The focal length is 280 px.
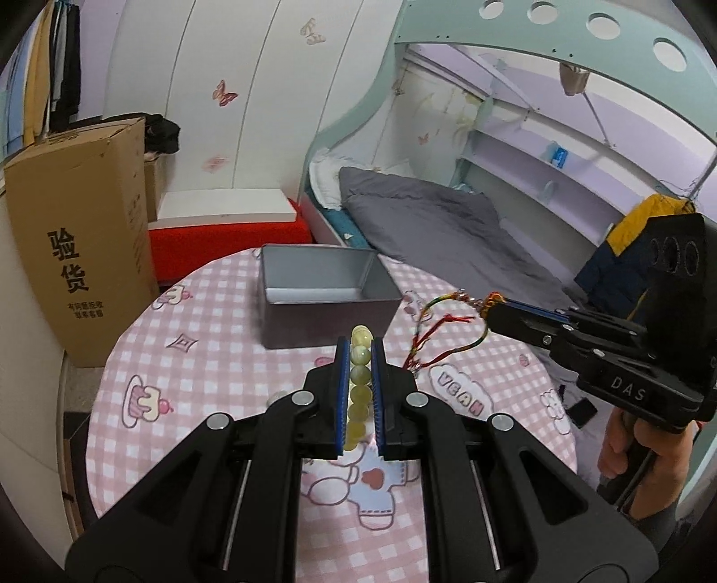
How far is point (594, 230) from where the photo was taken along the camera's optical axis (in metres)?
1.103

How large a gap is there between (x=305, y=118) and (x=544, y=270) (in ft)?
4.802

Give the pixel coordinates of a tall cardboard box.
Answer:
(81, 269)

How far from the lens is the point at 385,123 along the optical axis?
1.419 meters

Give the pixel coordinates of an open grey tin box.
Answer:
(323,296)

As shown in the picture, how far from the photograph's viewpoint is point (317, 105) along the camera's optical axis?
119.7 centimetres

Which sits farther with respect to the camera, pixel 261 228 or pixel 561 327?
pixel 261 228

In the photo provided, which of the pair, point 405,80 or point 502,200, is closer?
point 405,80

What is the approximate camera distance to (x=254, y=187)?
4.363 feet

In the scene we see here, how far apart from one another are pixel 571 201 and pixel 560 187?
0.106 meters

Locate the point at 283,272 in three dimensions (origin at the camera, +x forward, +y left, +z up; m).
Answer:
(0.324, 0.092, 0.004)

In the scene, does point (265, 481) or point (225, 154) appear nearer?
point (265, 481)

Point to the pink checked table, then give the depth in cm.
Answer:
(202, 372), 21.7 cm

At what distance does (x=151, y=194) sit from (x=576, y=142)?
216.3cm

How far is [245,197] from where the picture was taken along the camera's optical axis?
121.8 centimetres

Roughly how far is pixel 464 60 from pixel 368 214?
49.71 inches

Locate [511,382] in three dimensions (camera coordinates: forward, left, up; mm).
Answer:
(315, -204, -144)

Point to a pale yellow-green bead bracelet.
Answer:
[360, 386]

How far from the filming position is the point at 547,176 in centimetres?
131.4

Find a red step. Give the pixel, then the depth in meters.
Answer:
(224, 238), 1.050 meters

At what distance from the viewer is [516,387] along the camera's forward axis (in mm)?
309

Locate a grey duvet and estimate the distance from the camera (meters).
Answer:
(448, 224), 1.280 meters

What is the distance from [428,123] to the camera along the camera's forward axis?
153.2cm
